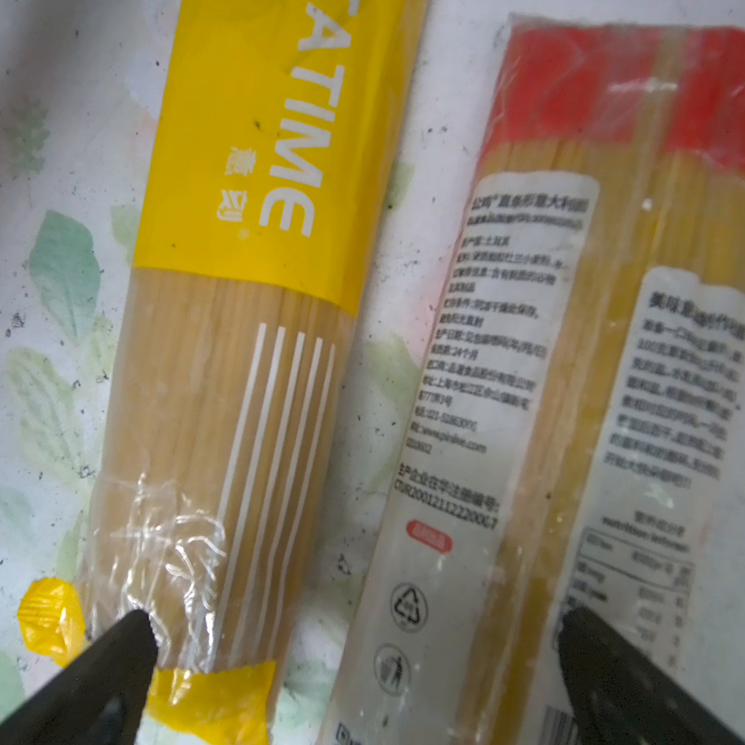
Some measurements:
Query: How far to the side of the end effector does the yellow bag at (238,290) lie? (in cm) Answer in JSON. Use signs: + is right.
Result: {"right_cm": -3.3}
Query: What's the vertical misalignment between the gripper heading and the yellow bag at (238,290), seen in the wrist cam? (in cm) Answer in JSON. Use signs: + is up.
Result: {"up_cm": 5.8}
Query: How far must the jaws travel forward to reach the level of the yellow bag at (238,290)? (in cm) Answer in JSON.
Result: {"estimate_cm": 5.9}
